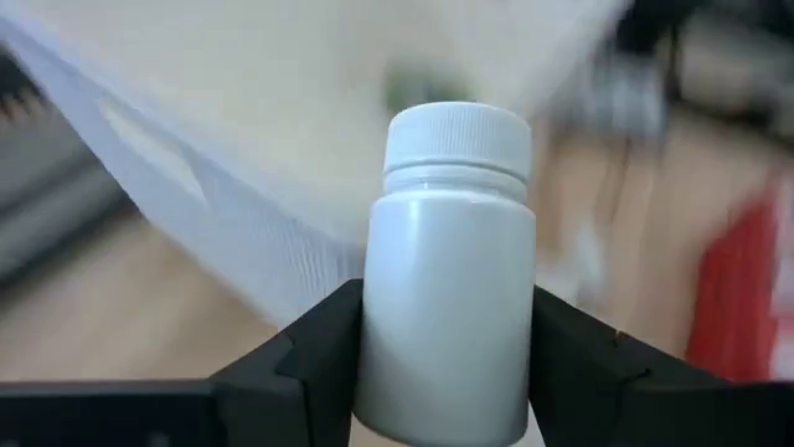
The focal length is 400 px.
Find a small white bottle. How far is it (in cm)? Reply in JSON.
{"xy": [450, 248], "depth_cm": 8.1}
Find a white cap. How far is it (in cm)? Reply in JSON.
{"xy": [473, 134], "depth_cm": 8.6}
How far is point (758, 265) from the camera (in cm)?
32.9
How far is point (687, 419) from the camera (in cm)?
4.8
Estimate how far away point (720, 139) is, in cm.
58.1
